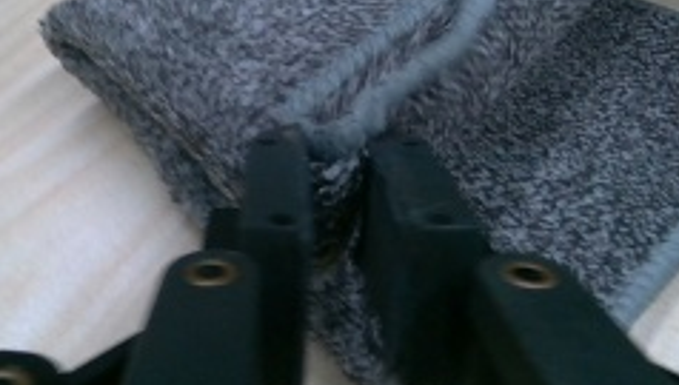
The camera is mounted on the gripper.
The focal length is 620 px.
Order pixel (457,223) and the grey towel at (360,21) by distance to the camera: which is closest?
Answer: Pixel (457,223)
Say which is more distant from the camera: pixel (583,58) or pixel (4,255).
Answer: Pixel (583,58)
the camera and pixel (572,44) less than 40 centimetres apart?
Answer: Yes
